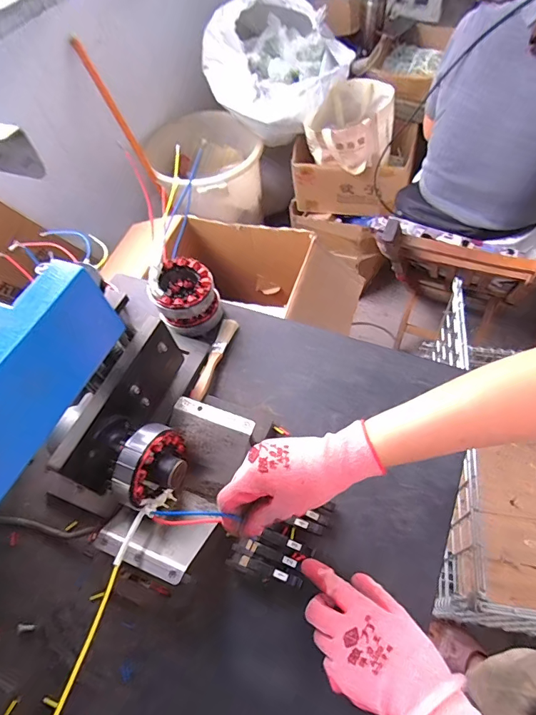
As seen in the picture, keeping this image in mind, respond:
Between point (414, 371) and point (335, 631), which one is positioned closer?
point (335, 631)

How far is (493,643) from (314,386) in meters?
0.862

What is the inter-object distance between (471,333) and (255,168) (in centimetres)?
94.7

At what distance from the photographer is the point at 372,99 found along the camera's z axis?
1256mm

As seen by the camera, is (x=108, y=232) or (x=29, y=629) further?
(x=108, y=232)

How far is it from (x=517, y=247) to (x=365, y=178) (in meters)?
0.530

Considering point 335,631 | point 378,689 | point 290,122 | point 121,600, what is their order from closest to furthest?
point 378,689 → point 335,631 → point 121,600 → point 290,122

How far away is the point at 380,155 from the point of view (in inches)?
50.34

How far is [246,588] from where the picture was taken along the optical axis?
17.07 inches

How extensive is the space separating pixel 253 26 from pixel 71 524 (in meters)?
1.427

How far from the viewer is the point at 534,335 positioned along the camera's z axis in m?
1.401

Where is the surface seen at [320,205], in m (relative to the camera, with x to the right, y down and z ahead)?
(0.186, -0.512, 1.435)

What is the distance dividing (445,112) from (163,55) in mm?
1005

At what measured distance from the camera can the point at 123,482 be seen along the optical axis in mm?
412

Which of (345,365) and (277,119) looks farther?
(277,119)

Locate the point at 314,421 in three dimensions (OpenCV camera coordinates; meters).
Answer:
(0.063, 0.083, 0.541)

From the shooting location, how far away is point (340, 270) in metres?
1.165

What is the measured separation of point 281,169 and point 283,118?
50.5 cm

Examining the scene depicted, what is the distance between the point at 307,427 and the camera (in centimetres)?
53.8

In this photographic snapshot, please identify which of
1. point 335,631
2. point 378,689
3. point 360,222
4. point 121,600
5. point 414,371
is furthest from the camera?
point 360,222

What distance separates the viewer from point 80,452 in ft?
1.414

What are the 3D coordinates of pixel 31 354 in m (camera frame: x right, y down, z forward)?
(-0.202, -0.002, 0.379)

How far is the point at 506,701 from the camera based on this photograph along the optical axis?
63.6cm
